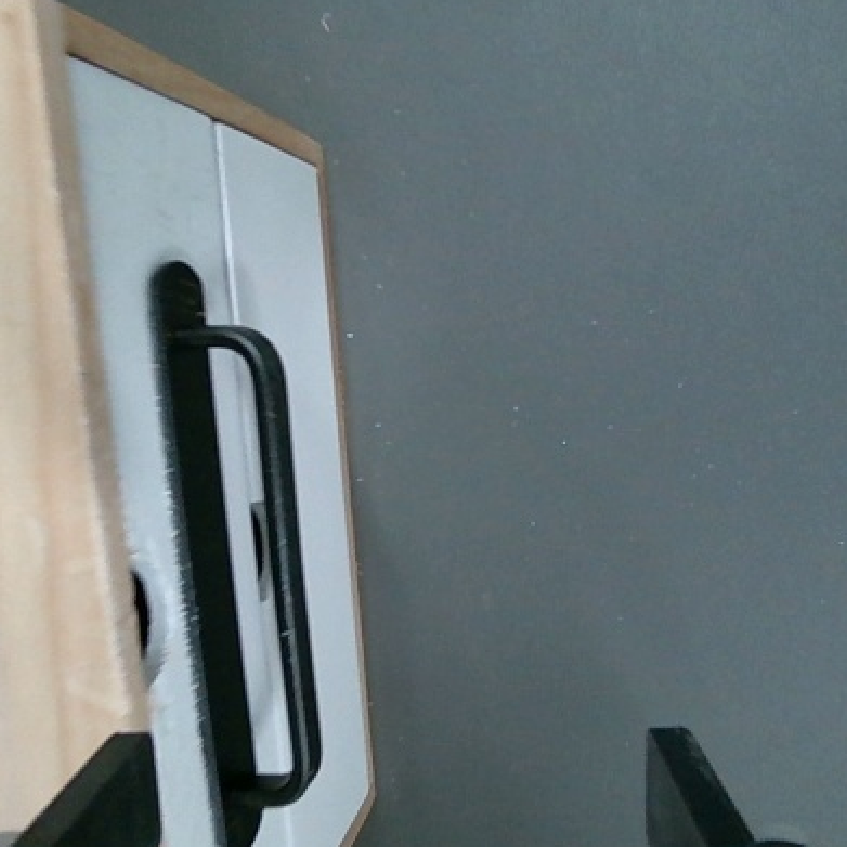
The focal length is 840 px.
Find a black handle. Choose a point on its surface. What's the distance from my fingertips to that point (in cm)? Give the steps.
Where the fingertips would meet: at (404, 785), depth ≈ 16.4 cm
Black handle: at (241, 793), depth ≈ 29.2 cm
Forward = object depth - fingertip depth = 29.2 - 16.4 = 12.8 cm
Right of the fingertips ≈ -6.5 cm
Down from the fingertips ≈ 5.1 cm
Total distance = √(forward² + right² + down²) = √(12.8² + (-6.5)² + 5.1²) = 15.2 cm
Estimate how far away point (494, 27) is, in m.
0.38
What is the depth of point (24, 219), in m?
0.21
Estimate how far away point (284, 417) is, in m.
0.27
